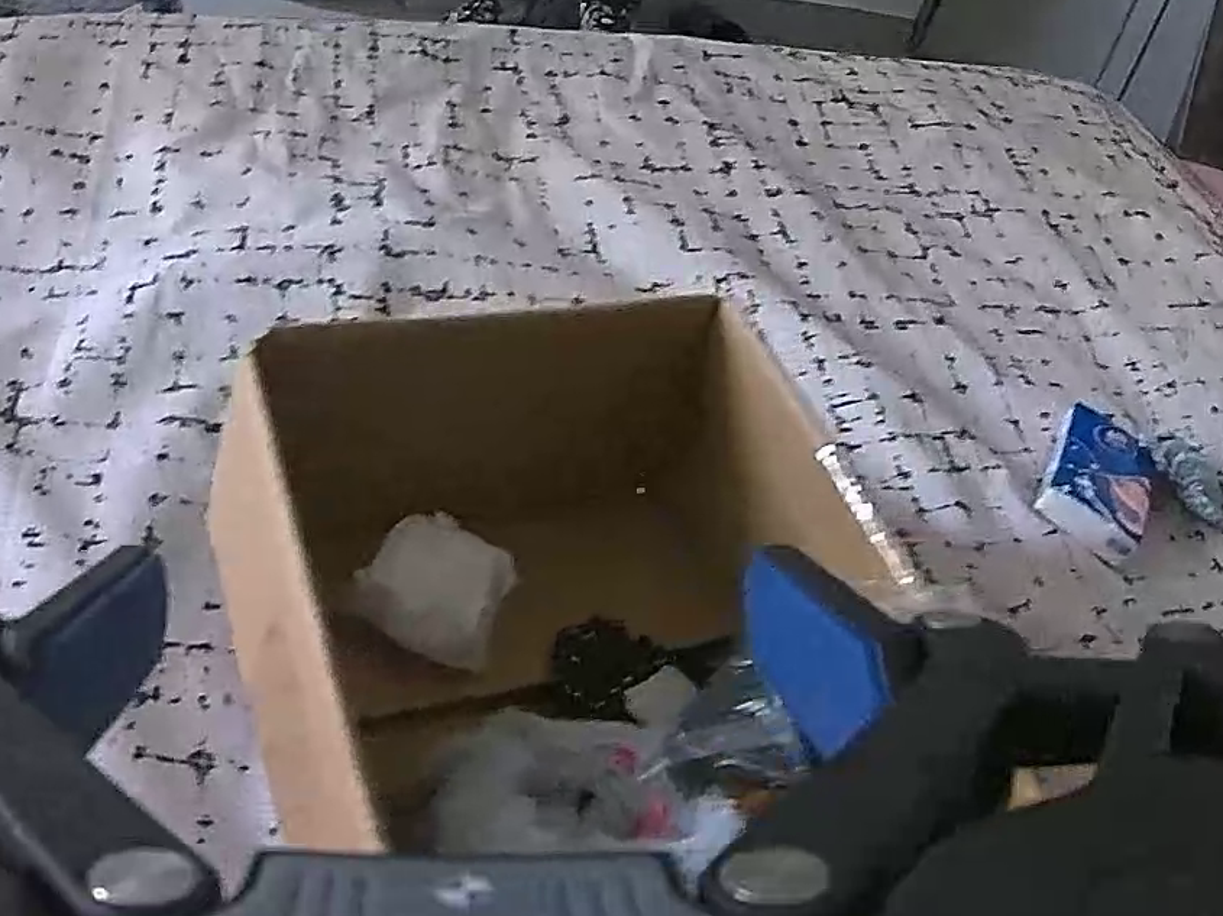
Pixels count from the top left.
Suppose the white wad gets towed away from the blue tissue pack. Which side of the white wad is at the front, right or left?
left
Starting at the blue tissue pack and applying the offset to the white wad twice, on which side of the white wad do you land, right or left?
left
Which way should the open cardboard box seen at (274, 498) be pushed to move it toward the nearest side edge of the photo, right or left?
left
